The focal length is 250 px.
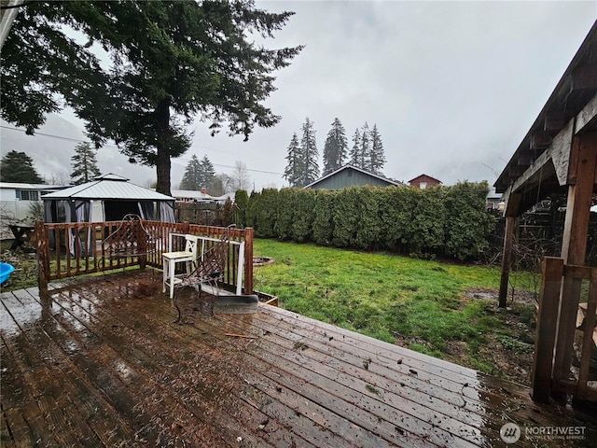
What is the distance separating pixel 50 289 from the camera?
12.1 ft

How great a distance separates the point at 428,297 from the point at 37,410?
4940mm

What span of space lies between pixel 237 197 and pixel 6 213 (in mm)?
11917

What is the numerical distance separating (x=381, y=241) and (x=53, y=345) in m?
8.36

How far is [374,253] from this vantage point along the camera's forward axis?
28.5ft

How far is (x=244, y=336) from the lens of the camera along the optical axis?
8.34ft

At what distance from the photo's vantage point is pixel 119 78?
8.70 m

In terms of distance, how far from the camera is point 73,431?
143 centimetres

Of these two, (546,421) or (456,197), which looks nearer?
(546,421)

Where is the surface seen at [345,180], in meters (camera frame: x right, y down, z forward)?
(3.07, -2.82, 16.41)

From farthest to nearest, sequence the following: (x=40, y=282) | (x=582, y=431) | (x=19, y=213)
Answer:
(x=19, y=213) > (x=40, y=282) > (x=582, y=431)

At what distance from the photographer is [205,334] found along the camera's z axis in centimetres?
257

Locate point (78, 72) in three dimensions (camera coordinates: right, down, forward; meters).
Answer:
(-6.60, -4.56, 7.58)

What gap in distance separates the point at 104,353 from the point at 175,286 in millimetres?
1329

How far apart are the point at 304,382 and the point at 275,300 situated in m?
1.72

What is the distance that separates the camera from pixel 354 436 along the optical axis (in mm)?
1425

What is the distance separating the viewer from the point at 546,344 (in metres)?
1.72

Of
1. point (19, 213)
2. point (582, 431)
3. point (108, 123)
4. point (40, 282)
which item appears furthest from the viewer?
point (19, 213)

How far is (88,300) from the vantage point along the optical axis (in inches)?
132

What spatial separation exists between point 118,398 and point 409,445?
6.03 ft

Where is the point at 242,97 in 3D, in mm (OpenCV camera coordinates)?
(-2300, -5151, 10273)

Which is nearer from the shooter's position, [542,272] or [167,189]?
[542,272]

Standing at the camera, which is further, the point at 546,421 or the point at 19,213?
the point at 19,213
